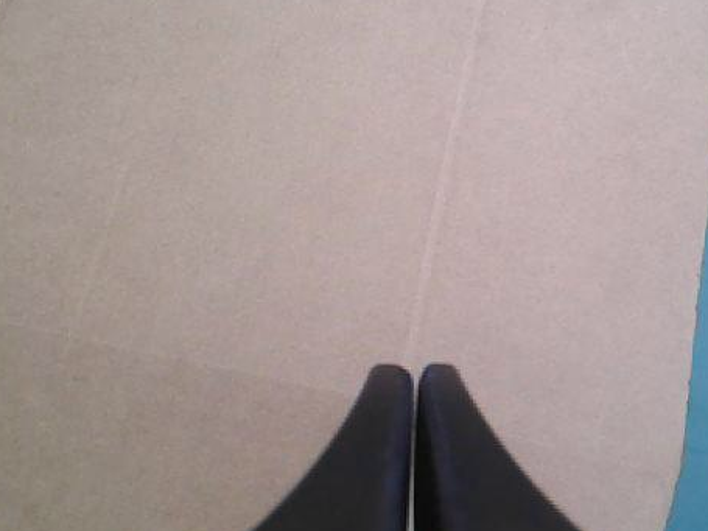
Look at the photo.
[request] Is it the point at (55, 206) or the point at (375, 382) that's closer to the camera?
[reply] point at (375, 382)
[request] Report the depth value at the point at (629, 77). Answer in centimetres. Just the number.
[reply] 29.2
[request] Judging from the image, how far is the point at (95, 167) from the point at (629, 77)? Answer in centimetres. Just the number.
[reply] 20.9
[request] Is the point at (151, 137) less than 10 cm out from the lens? Yes or no?
[reply] no
